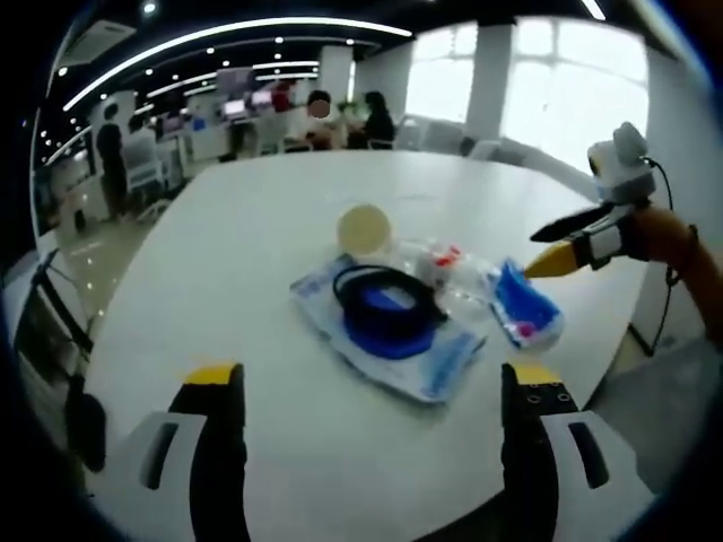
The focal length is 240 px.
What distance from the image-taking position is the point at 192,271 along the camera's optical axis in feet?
0.984

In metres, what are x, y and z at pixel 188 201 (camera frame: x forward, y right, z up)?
(0.515, -0.515, 0.178)

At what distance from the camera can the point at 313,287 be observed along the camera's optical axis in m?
0.281

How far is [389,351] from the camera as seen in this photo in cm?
22.6

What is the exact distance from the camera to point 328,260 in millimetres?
351

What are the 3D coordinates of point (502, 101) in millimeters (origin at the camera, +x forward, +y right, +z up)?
(1987, 1522, 1898)

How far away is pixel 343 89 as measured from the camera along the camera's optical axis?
429.6 centimetres

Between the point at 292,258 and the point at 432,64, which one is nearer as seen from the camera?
the point at 292,258

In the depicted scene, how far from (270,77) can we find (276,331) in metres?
6.074

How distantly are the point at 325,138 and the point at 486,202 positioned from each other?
1.993 metres

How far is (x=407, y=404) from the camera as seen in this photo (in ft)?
0.623

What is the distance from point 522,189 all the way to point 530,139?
1731mm

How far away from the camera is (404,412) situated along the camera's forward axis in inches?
7.24

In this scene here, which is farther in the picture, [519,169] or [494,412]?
[519,169]

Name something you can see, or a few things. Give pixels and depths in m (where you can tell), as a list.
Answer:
- round white table (226, 271): 0.310 m
- cable (384, 299)
- cream paper cup (365, 230): 0.313 m
- pale blue-printed bag (390, 344): 0.229 m

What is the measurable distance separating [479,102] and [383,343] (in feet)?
10.653

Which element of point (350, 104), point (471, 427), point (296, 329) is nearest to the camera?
point (471, 427)

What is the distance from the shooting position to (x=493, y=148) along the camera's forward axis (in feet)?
4.338
